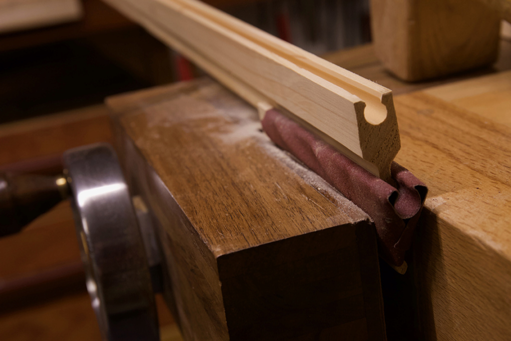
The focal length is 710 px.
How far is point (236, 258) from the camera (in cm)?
38.1
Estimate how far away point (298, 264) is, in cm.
39.3
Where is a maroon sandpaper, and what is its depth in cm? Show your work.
Location: (357, 184)
Opposite edges: (266, 114), (414, 227)
Span in the image = √((414 - 266)² + (227 - 114)²) = 186 px
Actual span ≈ 10.5 cm
Distance = focal length · actual span / span in the image = 710 · 10.5 / 186 = 40.1 cm
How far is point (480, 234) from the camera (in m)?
0.36
